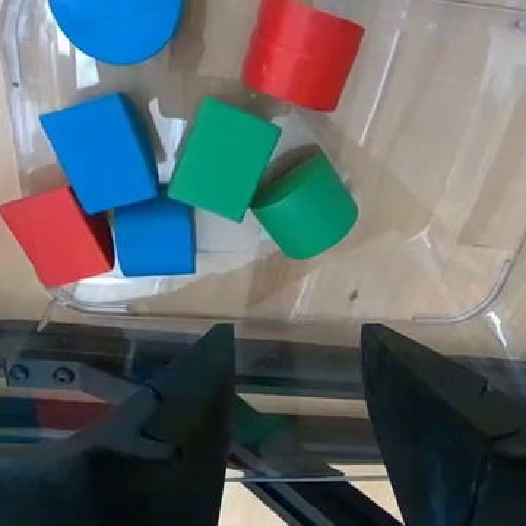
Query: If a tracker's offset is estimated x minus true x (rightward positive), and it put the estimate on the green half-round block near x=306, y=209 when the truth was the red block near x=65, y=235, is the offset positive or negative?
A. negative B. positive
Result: B
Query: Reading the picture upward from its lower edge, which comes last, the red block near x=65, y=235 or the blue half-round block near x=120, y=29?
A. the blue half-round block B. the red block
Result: A
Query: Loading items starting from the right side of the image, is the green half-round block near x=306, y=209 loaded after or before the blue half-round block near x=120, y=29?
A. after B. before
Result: B
